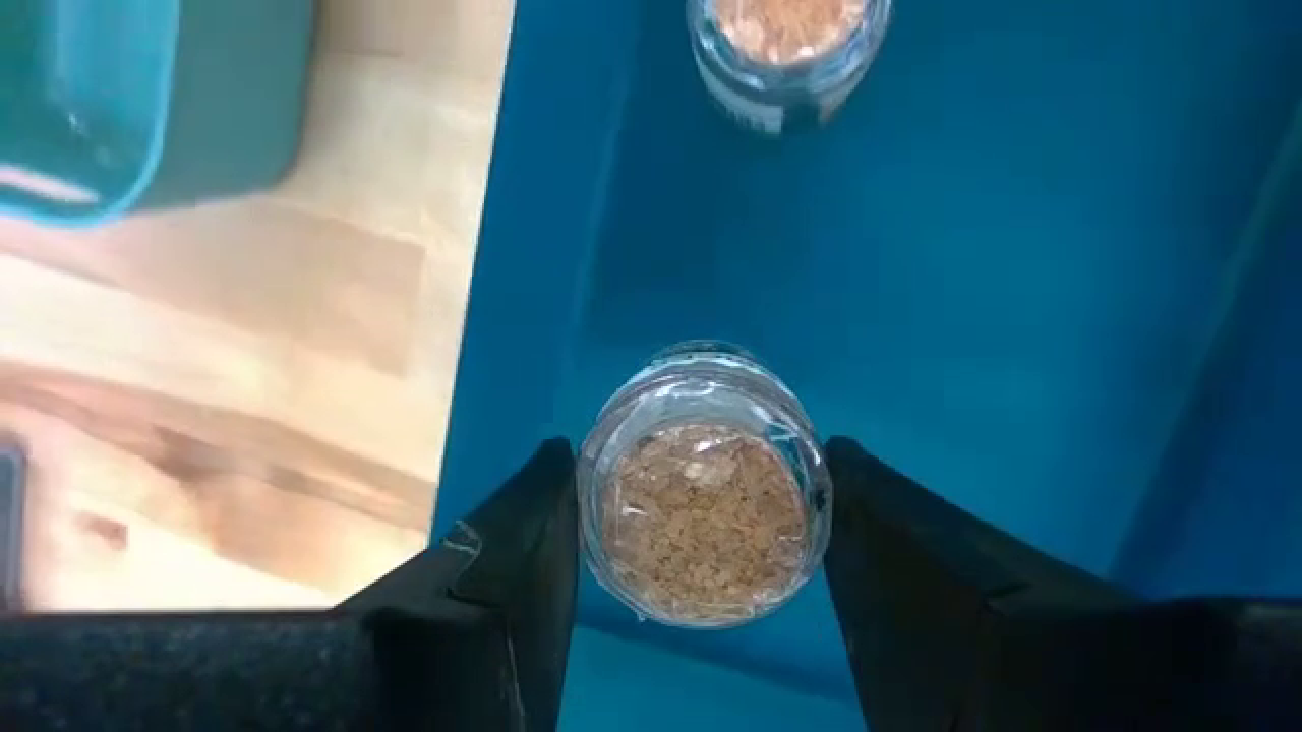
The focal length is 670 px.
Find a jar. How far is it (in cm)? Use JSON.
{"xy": [784, 51], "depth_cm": 12.5}
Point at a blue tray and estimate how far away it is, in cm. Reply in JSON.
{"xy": [991, 261], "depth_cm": 18.2}
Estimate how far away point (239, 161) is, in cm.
17.8
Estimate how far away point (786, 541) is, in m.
0.09
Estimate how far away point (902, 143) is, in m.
0.18
